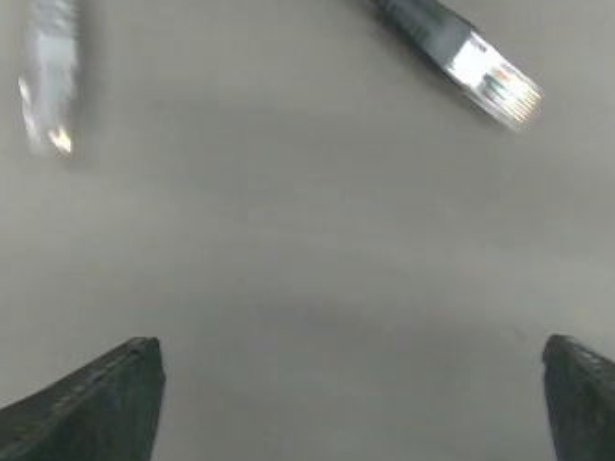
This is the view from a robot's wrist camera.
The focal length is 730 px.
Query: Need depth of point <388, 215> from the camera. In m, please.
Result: The depth is 0.196 m.
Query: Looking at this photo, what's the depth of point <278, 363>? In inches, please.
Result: It's 8.6 in away.
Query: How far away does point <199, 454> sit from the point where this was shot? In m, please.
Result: It's 0.234 m away.
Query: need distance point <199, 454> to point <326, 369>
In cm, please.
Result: Approximately 5.5 cm.
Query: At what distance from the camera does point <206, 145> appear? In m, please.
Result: About 0.201 m from the camera.
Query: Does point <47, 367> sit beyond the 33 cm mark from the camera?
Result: no
